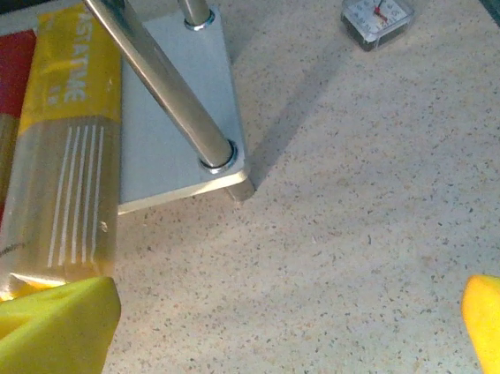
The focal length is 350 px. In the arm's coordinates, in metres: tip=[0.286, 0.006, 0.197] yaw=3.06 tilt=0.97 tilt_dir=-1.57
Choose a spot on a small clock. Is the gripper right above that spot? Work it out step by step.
Small clock: at (377, 17)
Where the gripper would land: (323, 334)
Gap right in the image: about 0.079 m
Gap up in the image: about 0.299 m
Image right, in the arm's axes = (cos(yaw), sin(yaw)) = (cos(3.06), sin(3.06)) = (-0.997, 0.082)
Image up, in the arm's axes = (-sin(yaw), cos(yaw)) = (-0.082, -0.997)
Move = gap right * image right + gap up * image up = 0.079 * (-0.997, 0.082) + 0.299 * (-0.082, -0.997) = (-0.103, -0.292) m
Target = tip + move = (0.286, 0.006) + (-0.103, -0.292) = (0.183, -0.286) m
Length of the move = sqrt((-0.103)^2 + (-0.292)^2) = 0.310 m
Lined up (within 0.02 m)? 0.310 >= 0.02, so no
